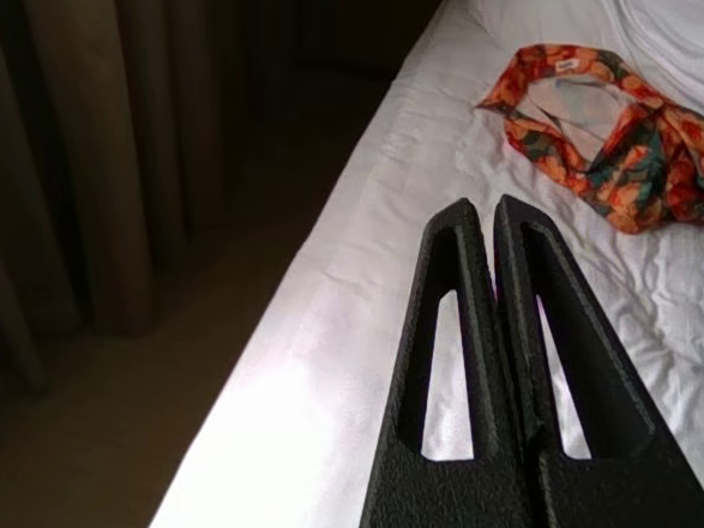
Input: How far is pixel (618, 84) located from pixel (677, 207) (cm)?
Output: approx 22.0 centimeters
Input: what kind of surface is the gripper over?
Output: a bed with white bedding
Input: What's the distance between pixel (14, 515) and the orange floral garment at (629, 136) (cm)?
Output: Around 119.9 centimeters, point to point.
Input: Distance of the orange floral garment at (629, 136) from the lens (cm)?
Output: Close to 107.8 centimeters.
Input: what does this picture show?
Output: a black gripper reaching over a white bed with an orange floral piece of fabric lying on it.
Input: Based on this photo, what's the distance between pixel (94, 42) and pixel (248, 52) (cm)?
Output: About 88.7 centimeters apart.
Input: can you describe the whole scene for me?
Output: a black gripper with two slotted fingers points out over a bed covered in wrinkled white bedding. a crumpled orange and green floral cloth item lies on the bed at the upper right. on the left it's dark, with long curtains hanging down to a brownish floor.
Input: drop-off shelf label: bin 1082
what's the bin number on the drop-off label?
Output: bin 1082
